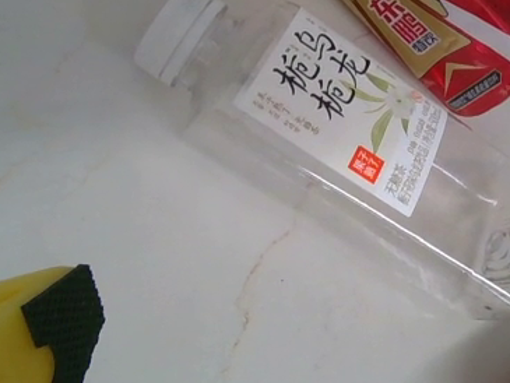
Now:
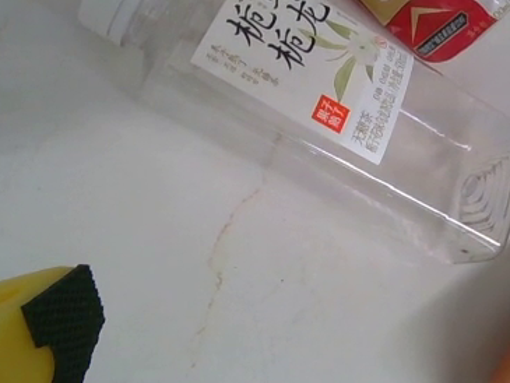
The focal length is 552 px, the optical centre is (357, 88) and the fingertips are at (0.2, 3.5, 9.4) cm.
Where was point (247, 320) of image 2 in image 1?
[270, 362]
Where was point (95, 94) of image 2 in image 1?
[143, 130]
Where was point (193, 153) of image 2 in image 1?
[230, 192]
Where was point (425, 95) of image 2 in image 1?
[455, 149]
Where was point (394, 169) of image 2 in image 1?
[423, 221]
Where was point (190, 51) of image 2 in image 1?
[238, 96]
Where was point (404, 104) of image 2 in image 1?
[436, 158]
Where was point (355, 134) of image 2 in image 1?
[388, 186]
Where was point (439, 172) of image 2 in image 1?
[465, 226]
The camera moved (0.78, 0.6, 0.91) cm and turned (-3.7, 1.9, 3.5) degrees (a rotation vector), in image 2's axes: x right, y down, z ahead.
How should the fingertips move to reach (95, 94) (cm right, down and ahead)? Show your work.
In image 1: (143, 130)
Lens distortion: small
Corrected for the turn = (143, 130) rotated by (3.7, -1.9, -3.5) degrees = (124, 108)
Disparity in x = 124 - 95 = 29 px
Pixels from centre = 124 - 357 = -233 px
Depth = (focal length * move right - pixels from centre * move ahead) / disparity = (552 * 0.78 - (-233) * 0.91) / 29 = (430.56 - (-212.03)) / 29 = 642.59 / 29 = 22.2 cm
Right of the camera = (x - centre x) * depth / focal length = (95 - 357) * 22.2 / 552 = -10.5 cm
Down from the camera = (y - centre y) * depth / focal length = (94 - 88) * 22.2 / 552 = 0.2 cm
From the fingertips = (right, down, depth) - fingertips = (-10.5, 0.2, 22.2) - (0.2, 3.5, 9.4) = (-10.7, -3.3, 12.8) cm
Between the fingers? no
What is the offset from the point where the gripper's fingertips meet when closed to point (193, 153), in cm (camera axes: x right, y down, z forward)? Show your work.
In image 1: (230, 192)
Lens distortion: small
Corrected for the turn = (230, 192) rotated by (3.7, -1.9, -3.5) degrees = (218, 164)
Disparity in x = 218 - 193 = 25 px
Pixels from centre = 218 - 357 = -139 px
Depth = (focal length * move right - pixels from centre * move ahead) / disparity = (552 * 0.78 - (-139) * 0.91) / 25 = (430.56 - (-126.49)) / 25 = 557.05 / 25 = 22.3 cm
Right of the camera = (x - centre x) * depth / focal length = (193 - 357) * 22.3 / 552 = -6.6 cm
Down from the camera = (y - centre y) * depth / focal length = (153 - 88) * 22.3 / 552 = 2.6 cm
From the fingertips = (right, down, depth) - fingertips = (-6.6, 2.6, 22.3) - (0.2, 3.5, 9.4) = (-6.8, -0.9, 12.9) cm
Between the fingers? no
